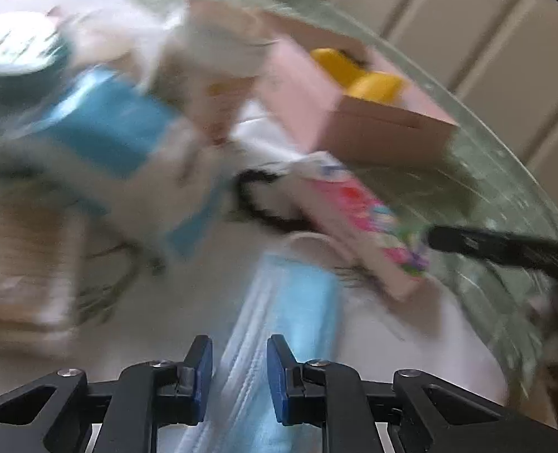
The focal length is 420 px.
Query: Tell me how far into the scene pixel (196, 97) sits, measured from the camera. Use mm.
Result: 261
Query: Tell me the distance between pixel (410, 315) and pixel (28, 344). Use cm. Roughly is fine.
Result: 23
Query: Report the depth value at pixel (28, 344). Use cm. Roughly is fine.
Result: 13
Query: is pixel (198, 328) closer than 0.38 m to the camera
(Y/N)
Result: Y.
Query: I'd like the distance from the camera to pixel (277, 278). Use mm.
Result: 231
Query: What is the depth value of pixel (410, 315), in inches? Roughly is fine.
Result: 11
